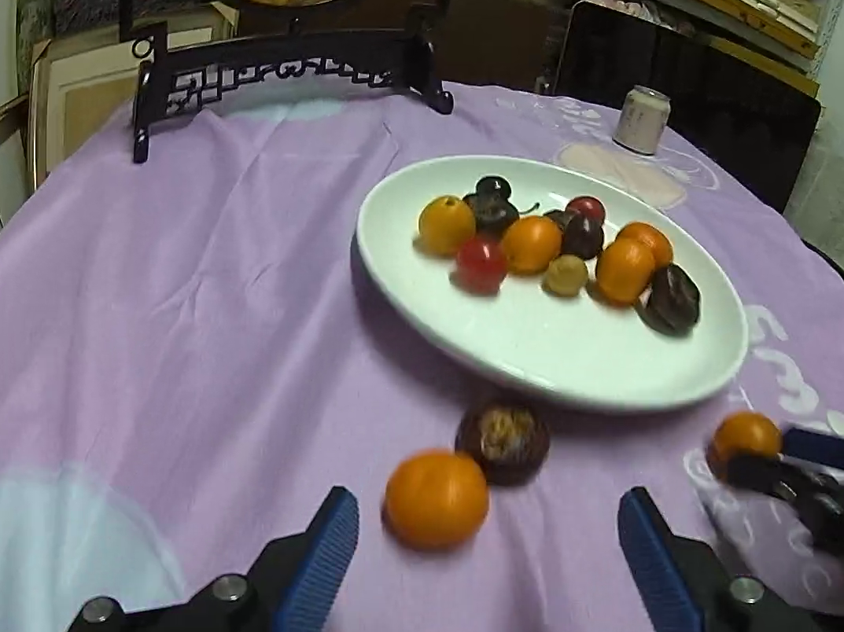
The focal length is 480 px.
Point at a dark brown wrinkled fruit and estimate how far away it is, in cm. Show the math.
Position in the image: (506, 439)
Opposite edges: (475, 409), (536, 472)
Span in pixels = sqrt((536 - 475)**2 + (472 - 409)**2) = 88 px
Real span ~ 3.8 cm
Distance from the camera = focal length * real span / span in pixels = 480 * 3.8 / 88 = 20.7 cm
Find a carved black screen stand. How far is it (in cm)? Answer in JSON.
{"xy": [182, 80], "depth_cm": 38.2}
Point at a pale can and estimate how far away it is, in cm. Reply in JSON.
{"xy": [645, 112], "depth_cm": 56.1}
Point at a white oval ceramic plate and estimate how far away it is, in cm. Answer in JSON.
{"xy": [584, 354], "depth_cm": 26.7}
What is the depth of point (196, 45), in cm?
36.5
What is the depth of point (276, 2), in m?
0.378
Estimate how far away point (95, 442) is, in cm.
16.0
